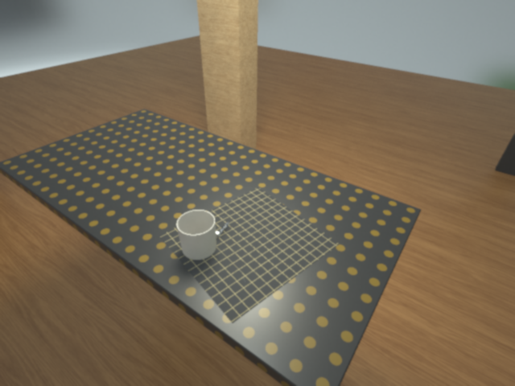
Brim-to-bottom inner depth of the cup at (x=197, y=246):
2.6 in
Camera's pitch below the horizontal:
37°
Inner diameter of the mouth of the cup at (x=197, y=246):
2.9 in
